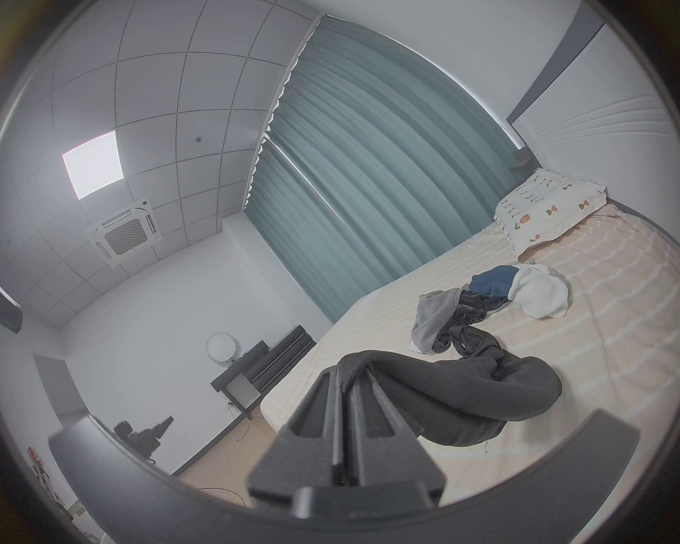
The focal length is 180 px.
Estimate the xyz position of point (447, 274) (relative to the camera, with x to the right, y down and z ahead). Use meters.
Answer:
(0.593, 0.012, 0.921)

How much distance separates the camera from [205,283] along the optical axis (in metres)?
2.738

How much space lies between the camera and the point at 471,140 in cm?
100.3

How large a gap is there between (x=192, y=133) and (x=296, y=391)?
2566 millimetres

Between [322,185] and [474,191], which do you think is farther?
[322,185]

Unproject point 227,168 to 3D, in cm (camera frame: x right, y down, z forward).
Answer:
(-157.3, -146.5, 212.1)

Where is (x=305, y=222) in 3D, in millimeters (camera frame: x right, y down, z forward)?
(-467, -678, 2431)

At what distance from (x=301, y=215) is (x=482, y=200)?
6.764ft

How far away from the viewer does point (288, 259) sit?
3062 millimetres

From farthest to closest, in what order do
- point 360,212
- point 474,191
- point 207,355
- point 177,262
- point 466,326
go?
point 177,262 > point 207,355 > point 360,212 > point 474,191 > point 466,326

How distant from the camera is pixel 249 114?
1.635 meters

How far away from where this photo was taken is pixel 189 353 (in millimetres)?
2193

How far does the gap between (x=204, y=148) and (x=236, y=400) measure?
3474mm

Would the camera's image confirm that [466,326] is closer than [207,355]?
Yes

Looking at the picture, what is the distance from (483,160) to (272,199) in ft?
8.615

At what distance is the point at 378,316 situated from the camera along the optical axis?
1.159m

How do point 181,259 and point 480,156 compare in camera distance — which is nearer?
point 480,156

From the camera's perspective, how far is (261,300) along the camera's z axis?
122.94 inches

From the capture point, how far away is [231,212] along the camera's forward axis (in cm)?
303.4

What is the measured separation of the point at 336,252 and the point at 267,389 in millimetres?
2214

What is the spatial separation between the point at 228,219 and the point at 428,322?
11.842 feet

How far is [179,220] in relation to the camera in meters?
2.161

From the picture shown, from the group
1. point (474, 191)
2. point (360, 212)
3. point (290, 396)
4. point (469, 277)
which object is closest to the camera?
point (469, 277)
